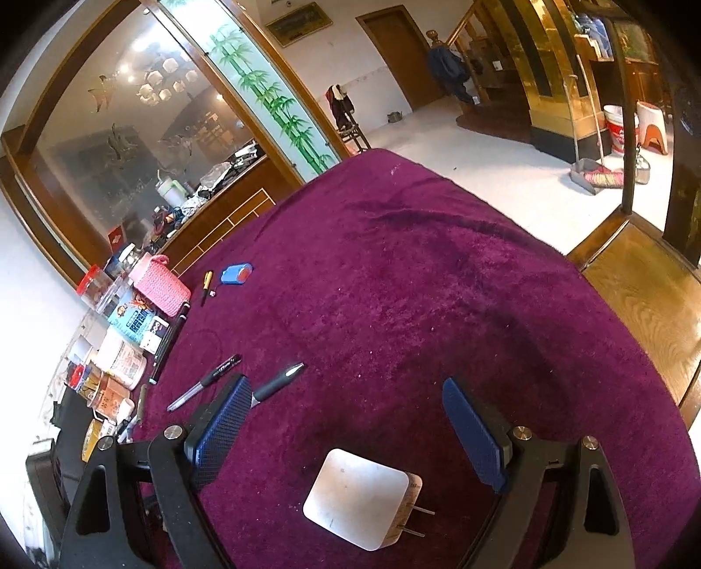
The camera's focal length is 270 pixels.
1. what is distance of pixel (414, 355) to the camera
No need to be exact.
18 centimeters
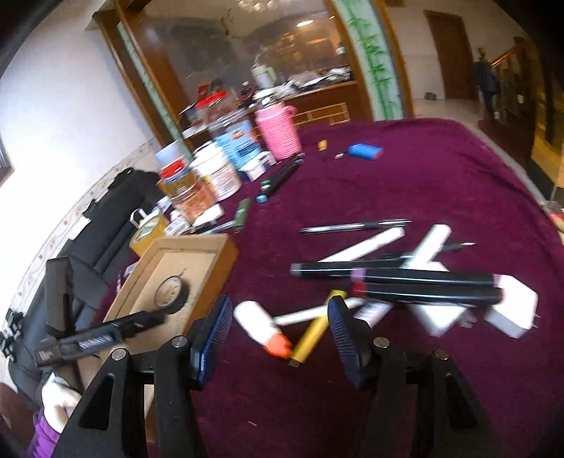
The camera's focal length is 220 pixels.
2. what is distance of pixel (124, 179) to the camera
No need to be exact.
121 centimeters
